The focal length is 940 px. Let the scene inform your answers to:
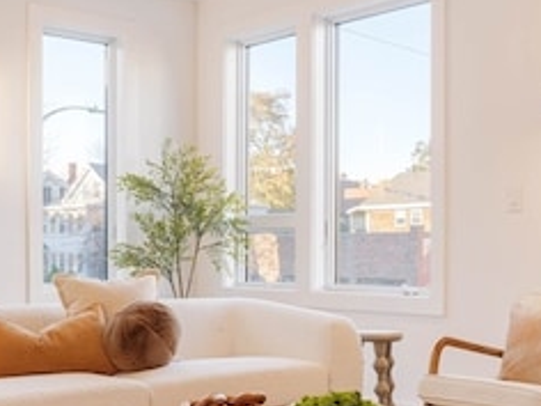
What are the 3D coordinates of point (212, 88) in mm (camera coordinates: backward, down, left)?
(-6773, -800, 410)

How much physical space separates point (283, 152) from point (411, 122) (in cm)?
113

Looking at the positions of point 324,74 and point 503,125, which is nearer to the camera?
point 503,125

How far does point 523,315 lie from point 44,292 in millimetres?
3236

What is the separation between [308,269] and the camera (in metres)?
5.95

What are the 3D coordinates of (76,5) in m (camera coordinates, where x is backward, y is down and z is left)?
(-6.34, -1.28, 1.26)

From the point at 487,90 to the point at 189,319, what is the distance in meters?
1.94

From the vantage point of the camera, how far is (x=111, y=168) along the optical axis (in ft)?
21.6

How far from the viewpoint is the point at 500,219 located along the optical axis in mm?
4780

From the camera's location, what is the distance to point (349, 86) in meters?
5.97

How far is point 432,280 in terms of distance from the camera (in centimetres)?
511

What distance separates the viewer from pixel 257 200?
6.51 meters

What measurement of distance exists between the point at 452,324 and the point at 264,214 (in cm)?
186

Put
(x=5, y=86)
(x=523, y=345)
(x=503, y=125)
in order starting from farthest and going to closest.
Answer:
(x=5, y=86)
(x=503, y=125)
(x=523, y=345)

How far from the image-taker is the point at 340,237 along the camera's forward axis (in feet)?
19.5

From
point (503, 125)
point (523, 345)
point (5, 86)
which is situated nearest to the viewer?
point (523, 345)

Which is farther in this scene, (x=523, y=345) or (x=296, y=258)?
(x=296, y=258)

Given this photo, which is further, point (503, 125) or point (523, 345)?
point (503, 125)

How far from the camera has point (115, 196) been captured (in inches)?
259

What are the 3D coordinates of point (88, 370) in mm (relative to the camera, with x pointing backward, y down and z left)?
(-3914, 705, 764)

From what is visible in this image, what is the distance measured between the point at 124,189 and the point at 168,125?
61 cm

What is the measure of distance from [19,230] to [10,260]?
0.20 meters

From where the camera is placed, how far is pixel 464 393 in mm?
3800
